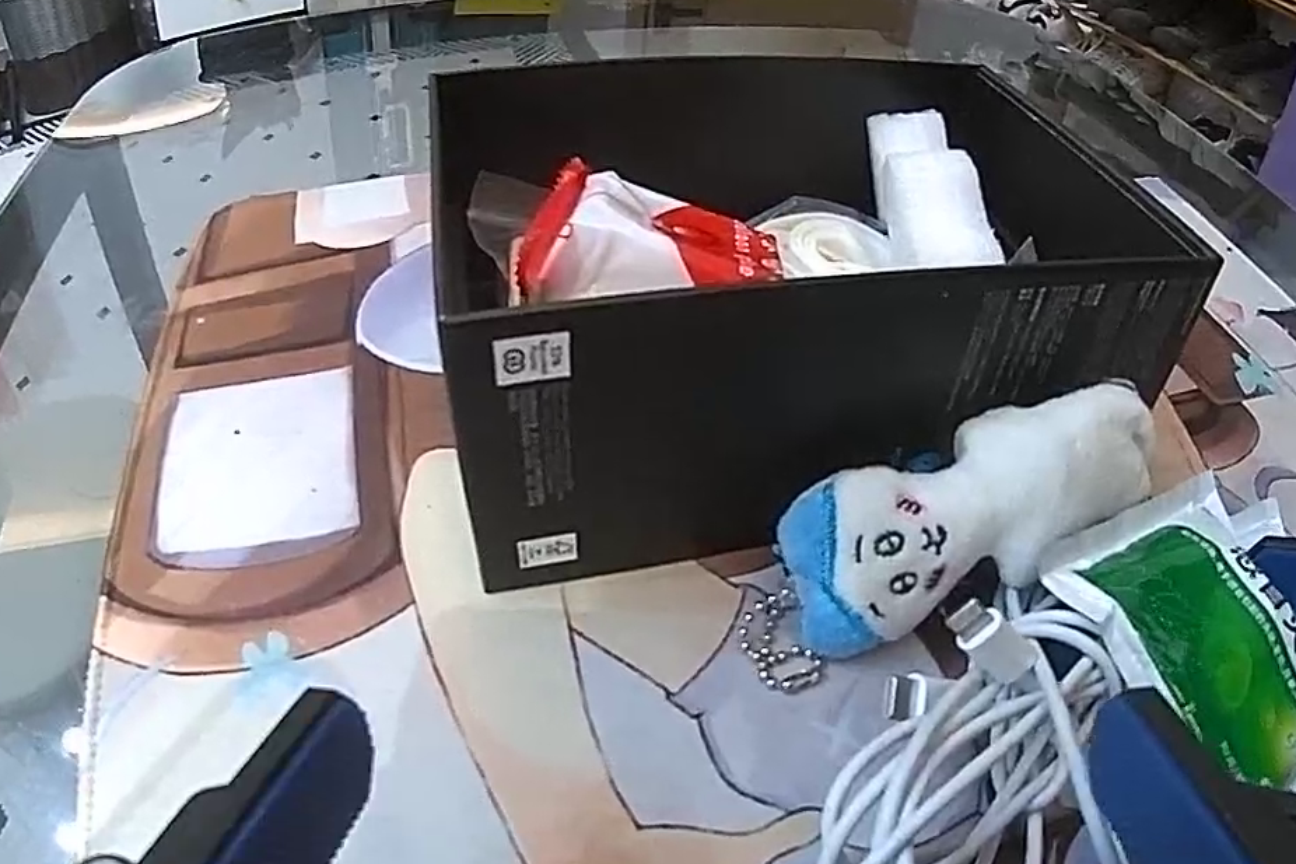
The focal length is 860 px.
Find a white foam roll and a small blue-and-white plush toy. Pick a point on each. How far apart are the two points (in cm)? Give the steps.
White foam roll: pixel (928, 193), depth ~ 21.0 cm
Small blue-and-white plush toy: pixel (874, 548), depth ~ 16.9 cm
Gap in the image plane ~ 8.8 cm
Depth gap = 21.0 - 16.9 = 4.1 cm
Total distance = sqrt(gap in the image plane**2 + depth gap**2) = sqrt(8.8**2 + 4.1**2) = 9.7 cm
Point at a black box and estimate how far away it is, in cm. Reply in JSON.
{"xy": [655, 427], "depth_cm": 16.2}
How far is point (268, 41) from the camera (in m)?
0.45
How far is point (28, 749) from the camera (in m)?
0.14
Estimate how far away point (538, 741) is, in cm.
16.0
